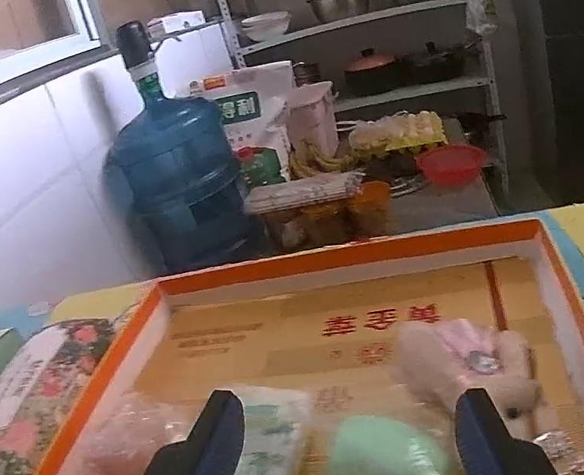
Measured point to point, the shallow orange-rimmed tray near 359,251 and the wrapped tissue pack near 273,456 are 0.17 metres apart.
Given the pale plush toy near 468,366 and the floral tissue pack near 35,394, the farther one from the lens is the floral tissue pack.
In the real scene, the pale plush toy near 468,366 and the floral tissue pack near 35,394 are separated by 0.25 metres, point to point.
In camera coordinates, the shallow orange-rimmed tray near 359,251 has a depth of 0.34 metres.
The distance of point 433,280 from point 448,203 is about 0.77 metres.
